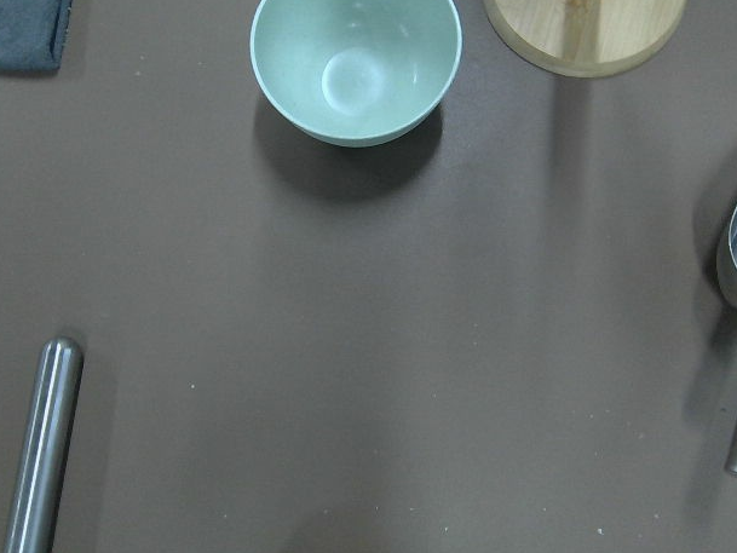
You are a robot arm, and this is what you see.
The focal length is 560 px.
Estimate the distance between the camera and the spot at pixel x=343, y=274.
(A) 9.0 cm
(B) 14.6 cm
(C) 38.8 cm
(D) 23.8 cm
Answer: (C)
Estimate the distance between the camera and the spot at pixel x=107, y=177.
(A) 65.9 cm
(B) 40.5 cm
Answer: (B)
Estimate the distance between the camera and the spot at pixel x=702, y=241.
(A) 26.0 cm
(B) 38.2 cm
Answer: (B)
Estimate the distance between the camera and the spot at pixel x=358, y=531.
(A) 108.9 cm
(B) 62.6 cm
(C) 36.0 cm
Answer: (C)
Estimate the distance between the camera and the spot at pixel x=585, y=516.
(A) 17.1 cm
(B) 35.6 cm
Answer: (B)
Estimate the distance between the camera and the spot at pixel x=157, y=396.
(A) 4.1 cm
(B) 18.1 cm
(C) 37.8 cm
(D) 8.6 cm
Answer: (C)
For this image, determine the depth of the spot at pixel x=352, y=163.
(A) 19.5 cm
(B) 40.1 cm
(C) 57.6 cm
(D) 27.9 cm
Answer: (B)
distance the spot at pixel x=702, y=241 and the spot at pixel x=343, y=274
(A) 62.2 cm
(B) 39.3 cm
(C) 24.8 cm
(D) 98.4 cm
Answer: (C)
